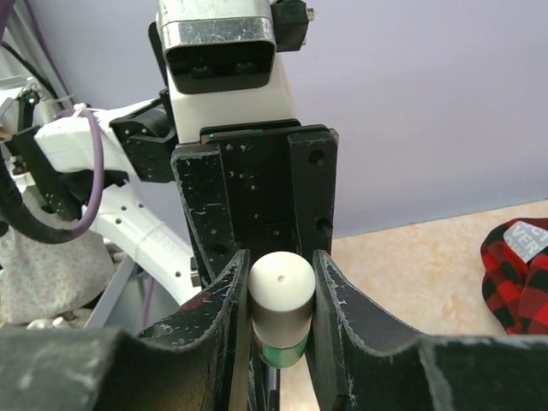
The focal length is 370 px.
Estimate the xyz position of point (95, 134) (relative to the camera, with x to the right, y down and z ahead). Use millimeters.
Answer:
(-164, -65, 350)

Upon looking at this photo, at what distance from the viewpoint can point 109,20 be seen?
57.8 centimetres

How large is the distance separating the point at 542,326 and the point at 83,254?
0.706 meters

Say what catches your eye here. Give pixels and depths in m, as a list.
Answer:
- cap (281, 295): 0.119 m

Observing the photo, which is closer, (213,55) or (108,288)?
(213,55)

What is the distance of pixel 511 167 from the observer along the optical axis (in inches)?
27.19

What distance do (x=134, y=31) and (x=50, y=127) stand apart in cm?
25.0

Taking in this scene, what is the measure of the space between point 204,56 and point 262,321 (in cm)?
9.9

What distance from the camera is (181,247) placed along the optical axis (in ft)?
1.556

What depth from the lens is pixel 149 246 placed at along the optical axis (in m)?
0.466

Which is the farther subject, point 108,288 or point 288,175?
point 108,288

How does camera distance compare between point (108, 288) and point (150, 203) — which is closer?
point (108, 288)

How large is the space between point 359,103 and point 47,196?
0.484 metres

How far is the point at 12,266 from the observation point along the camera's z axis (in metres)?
0.622

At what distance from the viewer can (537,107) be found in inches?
24.67

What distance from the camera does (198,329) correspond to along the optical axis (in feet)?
0.249

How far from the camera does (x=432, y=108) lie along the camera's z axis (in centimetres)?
63.4

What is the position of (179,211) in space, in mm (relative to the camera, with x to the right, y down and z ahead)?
(-194, 12, 778)
